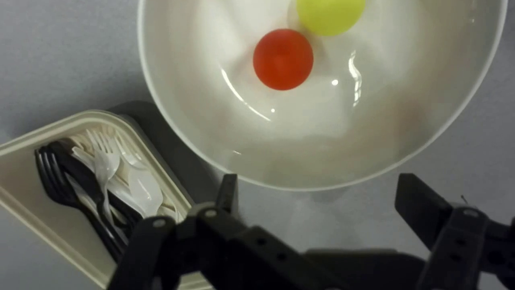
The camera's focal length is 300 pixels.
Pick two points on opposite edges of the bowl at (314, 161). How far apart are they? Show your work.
Real size: about 17.7 cm
Edge pixels: (151, 95), (472, 95)
Size in the image = 472 - 151 = 321 px
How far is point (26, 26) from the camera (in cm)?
22.3
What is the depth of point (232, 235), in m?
0.10
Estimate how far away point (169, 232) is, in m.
0.10
